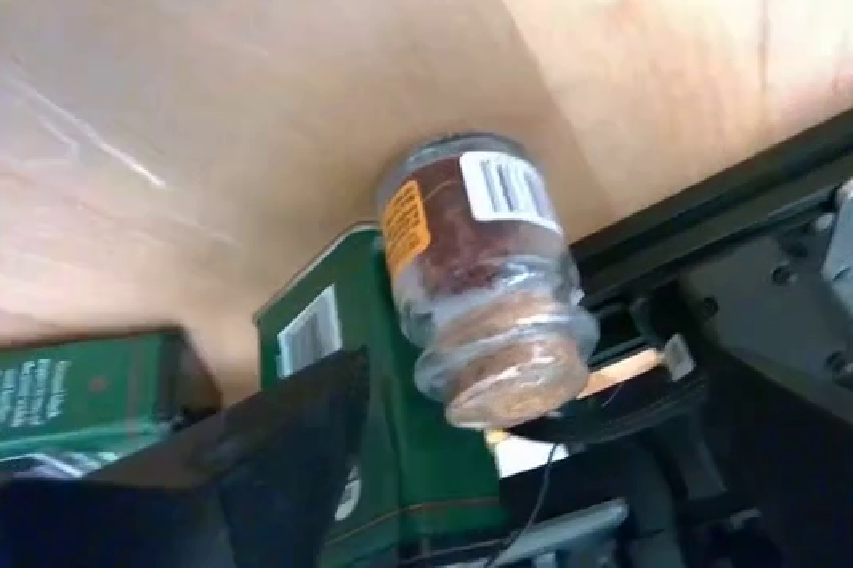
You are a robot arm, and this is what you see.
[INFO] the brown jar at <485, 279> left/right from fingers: 0.013 meters to the left.
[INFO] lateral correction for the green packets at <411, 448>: Left.
